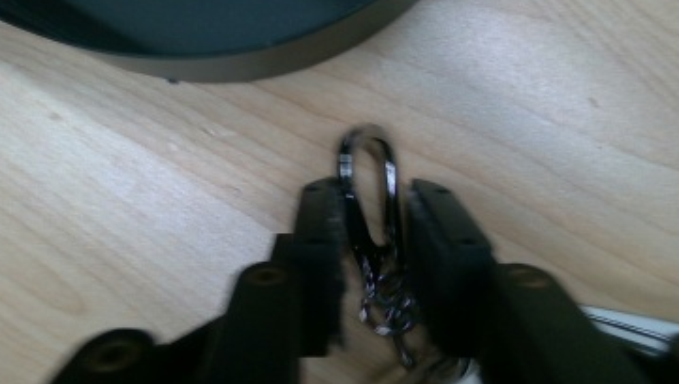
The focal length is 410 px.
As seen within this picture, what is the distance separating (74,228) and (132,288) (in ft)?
0.074

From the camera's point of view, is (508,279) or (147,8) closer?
(508,279)

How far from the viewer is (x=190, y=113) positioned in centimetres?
10.8

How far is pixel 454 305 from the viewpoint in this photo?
7.2 centimetres

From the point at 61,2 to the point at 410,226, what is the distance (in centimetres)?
10.4

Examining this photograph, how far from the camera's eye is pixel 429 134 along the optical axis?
108mm

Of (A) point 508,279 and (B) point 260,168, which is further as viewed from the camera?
(B) point 260,168

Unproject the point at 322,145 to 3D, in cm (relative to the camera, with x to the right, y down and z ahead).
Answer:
(-0.4, -1.2, 10.9)

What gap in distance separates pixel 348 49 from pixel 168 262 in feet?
0.246

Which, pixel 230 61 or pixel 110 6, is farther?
pixel 110 6

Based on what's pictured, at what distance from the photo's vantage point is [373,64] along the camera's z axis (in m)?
0.106

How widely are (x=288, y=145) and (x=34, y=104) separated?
68mm

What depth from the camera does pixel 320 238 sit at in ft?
0.238

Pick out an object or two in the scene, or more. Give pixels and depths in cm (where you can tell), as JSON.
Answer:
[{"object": "dark metal carabiner clip", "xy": [369, 187], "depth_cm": 10.7}, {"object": "short chain", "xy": [384, 307]}]

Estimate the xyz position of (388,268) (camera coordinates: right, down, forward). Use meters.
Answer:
(0.011, 0.018, 0.094)

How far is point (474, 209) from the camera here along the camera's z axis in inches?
4.34

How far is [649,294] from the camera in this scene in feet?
0.371

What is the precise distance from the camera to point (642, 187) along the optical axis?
0.110 meters
